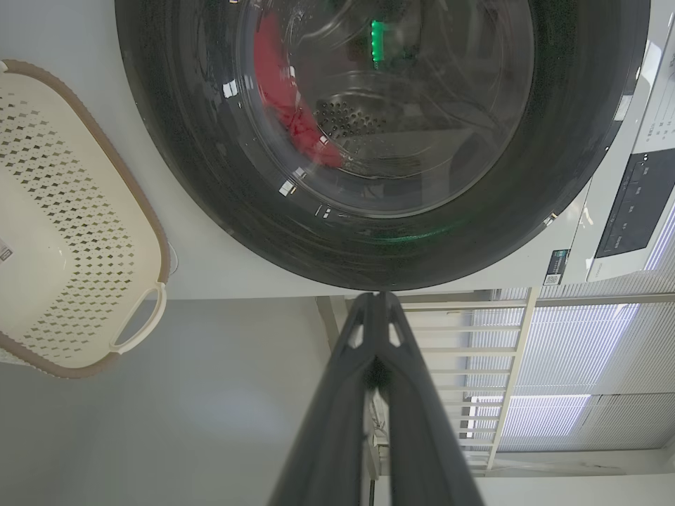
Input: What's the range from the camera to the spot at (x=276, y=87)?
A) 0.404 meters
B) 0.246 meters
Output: A
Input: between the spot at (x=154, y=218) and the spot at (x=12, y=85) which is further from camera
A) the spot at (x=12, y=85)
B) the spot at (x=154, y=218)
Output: B
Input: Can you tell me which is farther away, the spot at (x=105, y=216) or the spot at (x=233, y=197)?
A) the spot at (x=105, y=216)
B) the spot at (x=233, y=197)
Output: A
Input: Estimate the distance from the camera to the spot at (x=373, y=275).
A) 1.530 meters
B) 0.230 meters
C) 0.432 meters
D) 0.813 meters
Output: C
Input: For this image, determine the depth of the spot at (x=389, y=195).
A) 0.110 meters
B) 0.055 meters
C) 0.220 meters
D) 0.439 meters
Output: D
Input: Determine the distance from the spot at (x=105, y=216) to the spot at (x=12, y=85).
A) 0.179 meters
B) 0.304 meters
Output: A
